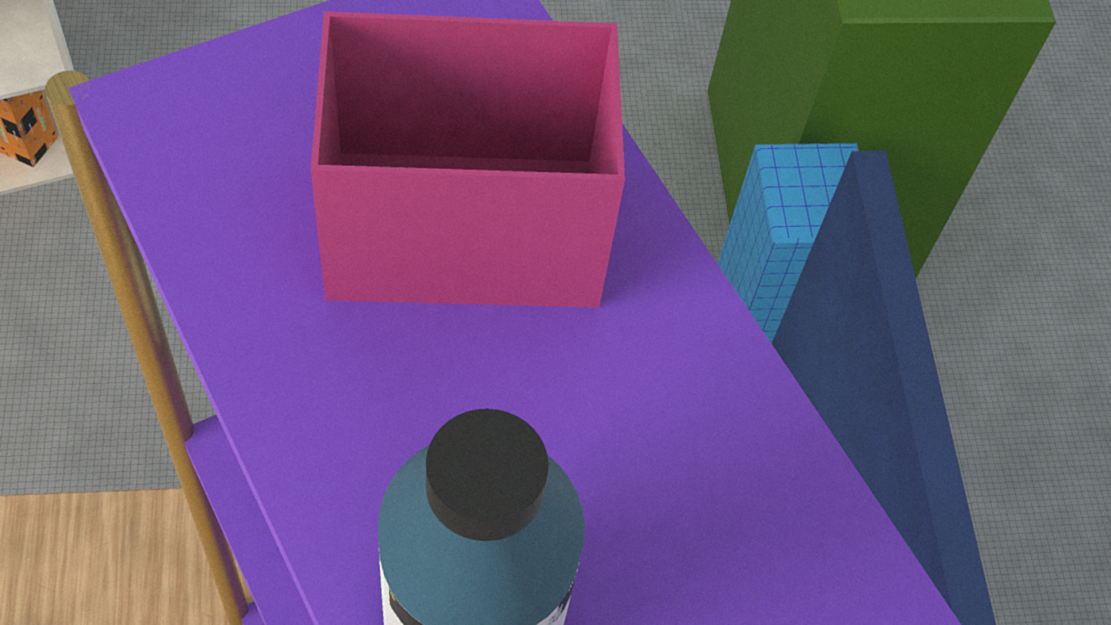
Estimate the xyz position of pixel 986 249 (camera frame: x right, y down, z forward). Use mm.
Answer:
(639, -94, 2197)

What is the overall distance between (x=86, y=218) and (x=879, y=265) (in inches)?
61.02

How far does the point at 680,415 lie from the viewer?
0.52 meters

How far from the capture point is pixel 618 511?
497 millimetres

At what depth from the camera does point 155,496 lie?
114.1 cm

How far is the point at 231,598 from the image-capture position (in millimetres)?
1041

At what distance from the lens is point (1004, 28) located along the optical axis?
1635mm

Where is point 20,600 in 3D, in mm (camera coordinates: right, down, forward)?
(-395, 213, 1092)

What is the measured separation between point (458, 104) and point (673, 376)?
0.12 meters

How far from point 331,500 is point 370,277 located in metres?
0.08

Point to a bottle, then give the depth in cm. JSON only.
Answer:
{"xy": [480, 528], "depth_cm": 35.8}

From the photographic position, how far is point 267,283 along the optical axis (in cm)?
53.1

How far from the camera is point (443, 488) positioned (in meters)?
0.36

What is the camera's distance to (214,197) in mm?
548

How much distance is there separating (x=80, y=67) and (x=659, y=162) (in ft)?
2.91

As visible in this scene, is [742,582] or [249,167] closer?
[742,582]

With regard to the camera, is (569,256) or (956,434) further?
(956,434)

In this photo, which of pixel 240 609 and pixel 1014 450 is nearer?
pixel 240 609
